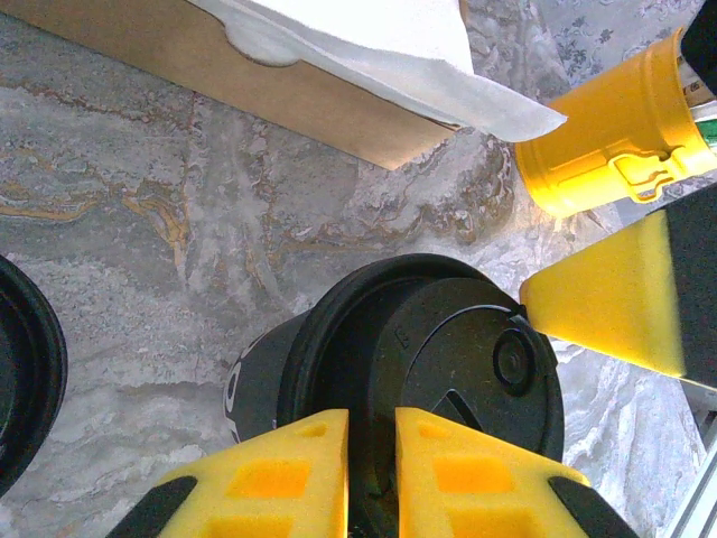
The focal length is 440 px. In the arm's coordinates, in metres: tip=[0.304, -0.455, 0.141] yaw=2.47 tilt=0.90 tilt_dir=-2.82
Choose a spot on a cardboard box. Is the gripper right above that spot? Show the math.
Cardboard box: pixel (173, 39)
Going straight down, the gripper lands at: (370, 435)
Offset right in the picture ≈ -0.040 m
Offset up in the picture ≈ 0.146 m
Picture right, in the arm's axes = (cos(yaw), sin(yaw)) = (cos(2.47), sin(2.47)) = (-0.783, 0.622)
Picture up, in the arm's axes = (-sin(yaw), cos(yaw)) = (-0.622, -0.783)
Move = offset right × picture right + offset up × picture up = -0.040 × (-0.783, 0.622) + 0.146 × (-0.622, -0.783) = (-0.059, -0.139) m
Goal = tip + move = (0.304, -0.455) + (-0.059, -0.139) = (0.245, -0.594) m
Length of the move = √((-0.059)² + (-0.139)²) = 0.151 m
Lined up (within 0.02 m)? 0.151 ≥ 0.02, so no
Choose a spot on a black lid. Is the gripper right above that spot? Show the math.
Black lid: pixel (34, 355)
Going straight down, the gripper lands at: (370, 435)
Offset right in the picture ≈ -0.064 m
Offset up in the picture ≈ 0.018 m
Picture right, in the arm's axes = (cos(yaw), sin(yaw)) = (cos(2.47), sin(2.47)) = (-0.783, 0.622)
Picture up, in the arm's axes = (-sin(yaw), cos(yaw)) = (-0.622, -0.783)
Move = offset right × picture right + offset up × picture up = -0.064 × (-0.783, 0.622) + 0.018 × (-0.622, -0.783) = (0.039, -0.054) m
Goal = tip + move = (0.304, -0.455) + (0.039, -0.054) = (0.343, -0.509) m
Length of the move = √(0.039² + (-0.054)²) = 0.067 m
Lined up (within 0.02 m)? 0.067 ≥ 0.02, so no
